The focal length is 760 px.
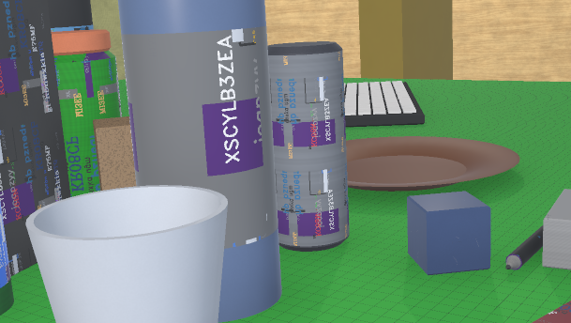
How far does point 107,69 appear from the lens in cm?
55.6

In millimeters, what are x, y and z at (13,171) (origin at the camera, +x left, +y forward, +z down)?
(173, 486, 6)

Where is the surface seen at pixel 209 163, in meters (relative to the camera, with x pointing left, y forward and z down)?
(0.038, 0.381, 0.001)

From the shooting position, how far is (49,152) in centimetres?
51.9

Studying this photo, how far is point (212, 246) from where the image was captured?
0.31m

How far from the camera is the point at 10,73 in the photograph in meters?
0.48

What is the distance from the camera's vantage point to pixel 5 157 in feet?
1.57

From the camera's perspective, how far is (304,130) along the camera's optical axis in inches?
18.96

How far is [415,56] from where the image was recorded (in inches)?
93.43

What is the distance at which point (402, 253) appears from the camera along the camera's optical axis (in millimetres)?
490

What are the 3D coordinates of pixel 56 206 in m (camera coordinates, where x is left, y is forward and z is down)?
(0.100, 0.335, 0.020)

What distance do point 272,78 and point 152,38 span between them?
125 mm

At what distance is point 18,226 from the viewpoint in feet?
1.61
